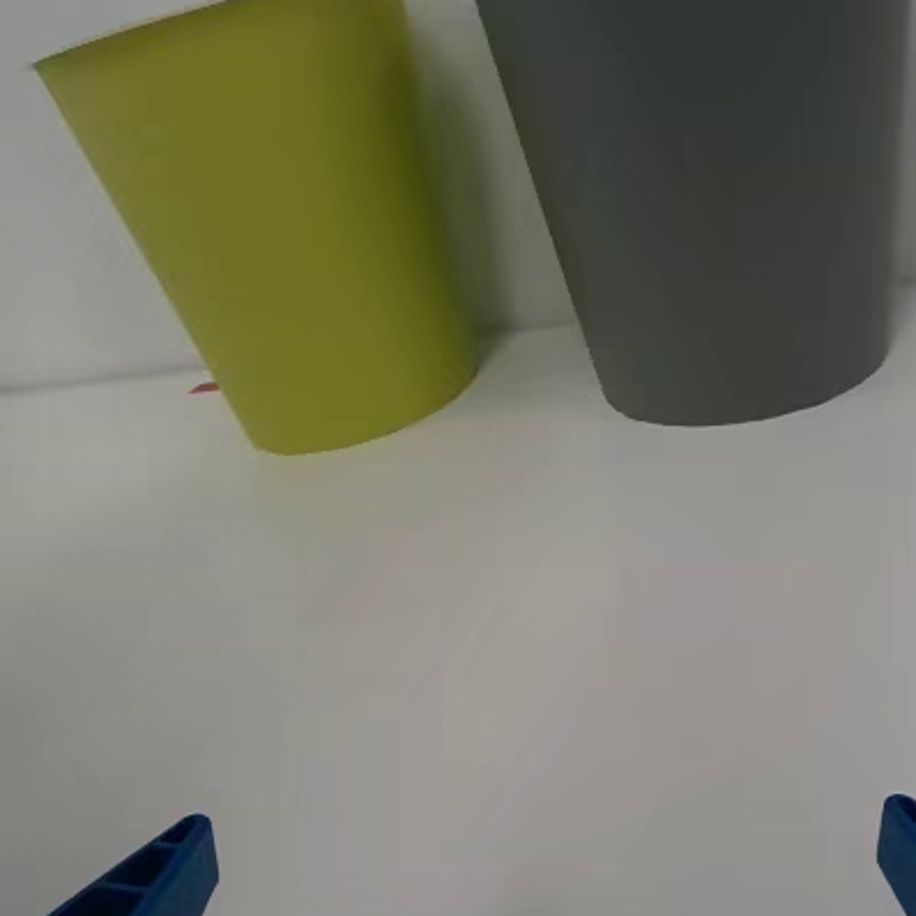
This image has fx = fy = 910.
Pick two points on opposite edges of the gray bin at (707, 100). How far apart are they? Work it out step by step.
Actual span ≈ 16.8 cm
Opposite edges: (540, 191), (901, 74)
Span in the image = √((901 - 540)² + (191 - 74)²) = 379 px
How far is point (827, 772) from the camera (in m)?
0.259
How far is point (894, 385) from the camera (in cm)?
44.8
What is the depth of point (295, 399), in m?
0.530
